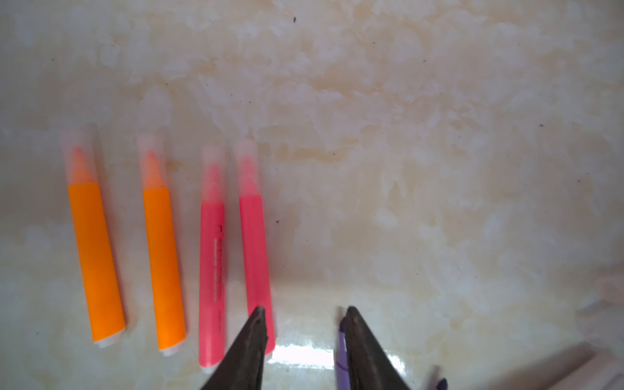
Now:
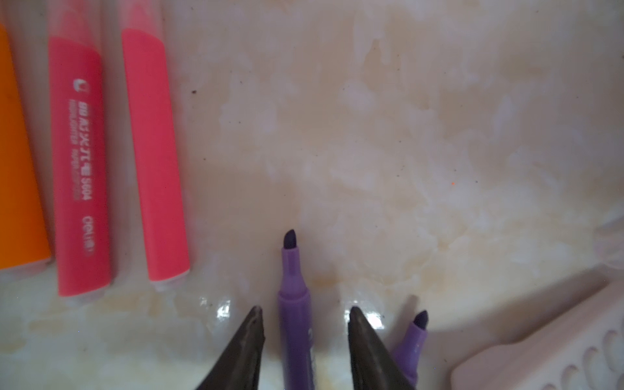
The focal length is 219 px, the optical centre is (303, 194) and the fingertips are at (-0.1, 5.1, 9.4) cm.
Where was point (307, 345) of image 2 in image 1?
out of view
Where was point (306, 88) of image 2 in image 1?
[350, 215]
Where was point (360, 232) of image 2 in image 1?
[392, 316]
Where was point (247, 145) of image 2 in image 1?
[312, 255]
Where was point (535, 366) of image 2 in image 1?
out of view
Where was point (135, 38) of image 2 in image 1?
[248, 200]
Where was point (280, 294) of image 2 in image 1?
[338, 364]
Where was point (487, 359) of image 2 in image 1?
out of view
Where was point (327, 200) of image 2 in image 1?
[367, 292]
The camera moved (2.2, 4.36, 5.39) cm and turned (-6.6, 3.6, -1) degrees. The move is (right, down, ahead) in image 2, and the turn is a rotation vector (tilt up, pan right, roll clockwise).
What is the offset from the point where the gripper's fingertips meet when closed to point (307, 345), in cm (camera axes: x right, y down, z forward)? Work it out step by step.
Match in image 1: out of view, so can't triangulate
Depth by eye ≈ 9.5 cm
Right of the camera ≈ 0.1 cm
Down from the camera ≈ 6.1 cm
From the fingertips = (right, down, depth) - fingertips = (0.1, 6.1, 9.5) - (-0.1, 5.1, 9.4) = (0.2, 1.0, 0.1) cm
Between the fingers? yes
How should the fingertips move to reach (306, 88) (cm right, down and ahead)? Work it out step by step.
Match in image 1: (350, 215)
Lens distortion: small
With the camera's turn undone = (350, 215) rotated by (6.6, -3.6, 1) degrees = (335, 190)
Disparity in y = 190 - 88 = 102 px
Pixels from centre = 190 - 194 = -4 px
Depth = (focal length · move down - pixels from centre · move ahead) / disparity = (219 · 4.36 - (-4) · 5.39) / 102 = (954.84 - (-21.56)) / 102 = 976.4 / 102 = 9.6 cm
Right of the camera ≈ 0.1 cm
Down from the camera ≈ -4.4 cm
From the fingertips = (right, down, depth) - fingertips = (0.1, -4.4, 9.6) - (-0.1, 5.1, 9.4) = (0.2, -9.5, 0.2) cm
Between the fingers? no
